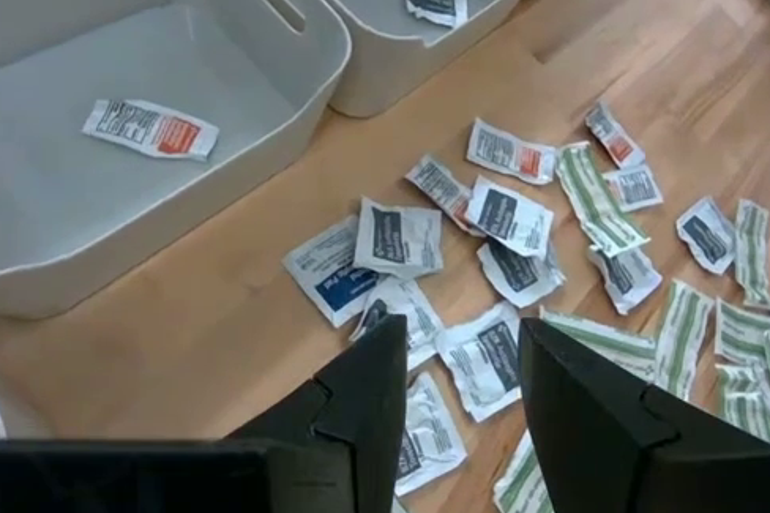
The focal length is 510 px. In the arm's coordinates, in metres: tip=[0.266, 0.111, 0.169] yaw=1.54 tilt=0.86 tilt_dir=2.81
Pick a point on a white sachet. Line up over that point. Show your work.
White sachet: at (398, 250)
Going straight down, the gripper lands at: (331, 441)
Offset right in the picture ≈ 0.027 m
Offset up in the picture ≈ 0.103 m
Picture right, in the arm's axes = (cos(yaw), sin(yaw)) = (cos(1.54), sin(1.54)) = (0.031, 1.000)
Picture up, in the arm's axes = (-sin(yaw), cos(yaw)) = (-1.000, 0.031)
Move = offset right × picture right + offset up × picture up = 0.027 × (0.031, 1.000) + 0.103 × (-1.000, 0.031) = (-0.102, 0.030) m
Goal = tip + move = (0.266, 0.111) + (-0.102, 0.030) = (0.164, 0.141) m
Distance to move = √((-0.102)² + 0.030²) = 0.106 m
Lined up already (within 0.02 m)? 0.106 ≥ 0.02, so no
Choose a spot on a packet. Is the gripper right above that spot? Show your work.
Packet: at (136, 123)
Going straight down, the gripper lands at: (331, 441)
Offset right in the picture ≈ -0.120 m
Offset up in the picture ≈ 0.152 m
Picture right, in the arm's axes = (cos(yaw), sin(yaw)) = (cos(1.54), sin(1.54)) = (0.031, 1.000)
Picture up, in the arm's axes = (-sin(yaw), cos(yaw)) = (-1.000, 0.031)
Move = offset right × picture right + offset up × picture up = -0.120 × (0.031, 1.000) + 0.152 × (-1.000, 0.031) = (-0.156, -0.115) m
Goal = tip + move = (0.266, 0.111) + (-0.156, -0.115) = (0.110, -0.004) m
Distance to move = √((-0.156)² + (-0.115)²) = 0.194 m
Lined up (within 0.02 m)? 0.194 ≥ 0.02, so no
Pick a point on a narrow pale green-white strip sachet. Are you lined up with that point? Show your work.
Narrow pale green-white strip sachet: at (690, 305)
Going straight down, the gripper lands at: (331, 441)
Offset right in the picture ≈ 0.239 m
Offset up in the picture ≈ 0.097 m
Picture right, in the arm's axes = (cos(yaw), sin(yaw)) = (cos(1.54), sin(1.54)) = (0.031, 1.000)
Picture up, in the arm's axes = (-sin(yaw), cos(yaw)) = (-1.000, 0.031)
Move = offset right × picture right + offset up × picture up = 0.239 × (0.031, 1.000) + 0.097 × (-1.000, 0.031) = (-0.090, 0.242) m
Goal = tip + move = (0.266, 0.111) + (-0.090, 0.242) = (0.176, 0.353) m
Distance to move = √((-0.090)² + 0.242²) = 0.258 m
Lined up (within 0.02 m)? 0.258 ≥ 0.02, so no
